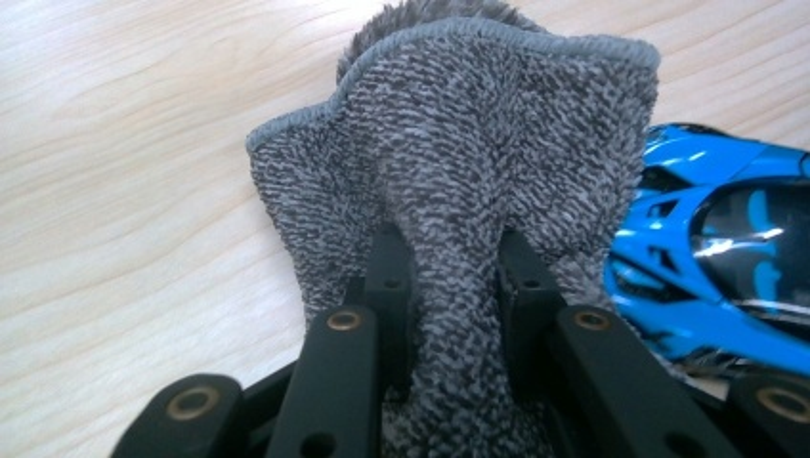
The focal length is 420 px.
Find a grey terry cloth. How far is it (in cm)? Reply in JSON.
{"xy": [470, 138], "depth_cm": 8.3}
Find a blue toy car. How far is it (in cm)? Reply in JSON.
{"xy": [707, 266], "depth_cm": 10.1}
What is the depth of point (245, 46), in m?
0.15
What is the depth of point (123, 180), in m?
0.13
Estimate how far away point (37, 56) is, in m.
0.14
